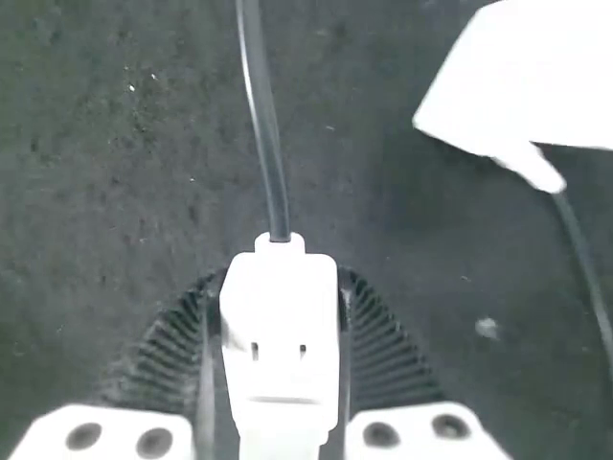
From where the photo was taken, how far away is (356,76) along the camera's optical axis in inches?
6.67

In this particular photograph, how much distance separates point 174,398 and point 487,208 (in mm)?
150

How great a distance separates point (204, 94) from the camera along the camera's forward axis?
17.6 cm

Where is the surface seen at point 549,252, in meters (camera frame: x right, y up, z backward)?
(0.108, -0.013, -0.190)

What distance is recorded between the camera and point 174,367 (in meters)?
0.09

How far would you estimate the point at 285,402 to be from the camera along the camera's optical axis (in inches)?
4.73

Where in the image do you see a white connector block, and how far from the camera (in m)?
(279, 335), 0.115 m

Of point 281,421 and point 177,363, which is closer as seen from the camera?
point 177,363

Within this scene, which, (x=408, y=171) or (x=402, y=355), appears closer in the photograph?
(x=402, y=355)

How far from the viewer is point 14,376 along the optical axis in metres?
0.23

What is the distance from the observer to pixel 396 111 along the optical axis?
173mm

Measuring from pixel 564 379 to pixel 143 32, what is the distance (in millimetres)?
246

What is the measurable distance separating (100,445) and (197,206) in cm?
12.9

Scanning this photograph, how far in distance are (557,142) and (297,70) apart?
0.10 metres

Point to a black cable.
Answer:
(263, 115)

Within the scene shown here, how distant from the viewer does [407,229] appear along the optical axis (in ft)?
0.62

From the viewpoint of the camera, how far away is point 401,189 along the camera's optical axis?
0.18 m

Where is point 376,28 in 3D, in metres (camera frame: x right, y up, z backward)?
(0.028, 0.073, -0.163)

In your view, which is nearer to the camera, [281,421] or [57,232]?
[281,421]
